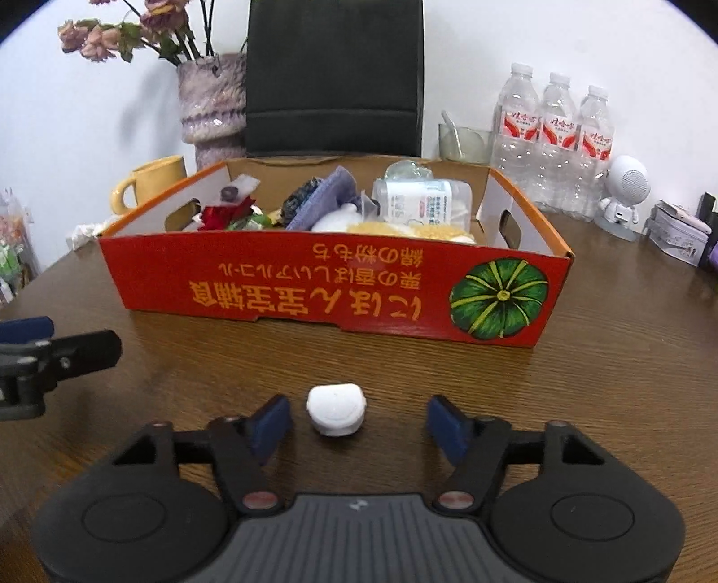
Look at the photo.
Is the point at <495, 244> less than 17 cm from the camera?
no
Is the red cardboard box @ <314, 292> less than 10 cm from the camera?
no
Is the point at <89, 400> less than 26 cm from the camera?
yes
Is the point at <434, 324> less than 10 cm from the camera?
no
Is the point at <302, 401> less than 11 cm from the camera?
no
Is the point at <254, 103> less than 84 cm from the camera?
yes
